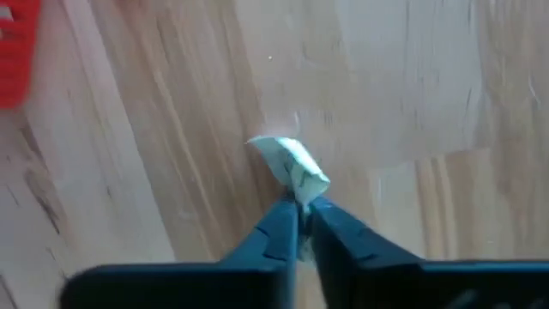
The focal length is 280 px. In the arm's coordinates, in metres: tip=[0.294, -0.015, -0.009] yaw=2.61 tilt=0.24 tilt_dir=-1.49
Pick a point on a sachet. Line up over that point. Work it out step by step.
Sachet: at (297, 190)
Going straight down, the gripper lands at: (305, 200)
Error right in the image ≈ -0.004 m
Error up in the image ≈ 0.006 m
Image right, in the arm's axes = (cos(yaw), sin(yaw)) = (cos(2.61), sin(2.61)) = (-0.862, 0.507)
Image up, in the arm's axes = (-sin(yaw), cos(yaw)) = (-0.507, -0.862)
Move = error right * image right + error up * image up = -0.004 * (-0.862, 0.507) + 0.006 * (-0.507, -0.862) = (0.000, -0.007) m
Goal = tip + move = (0.294, -0.015) + (0.000, -0.007) = (0.294, -0.022) m
Distance to move = sqrt(0.000^2 + (-0.007)^2) = 0.007 m
Lined up to begin with (within 0.02 m)? 0.007 < 0.02, so yes
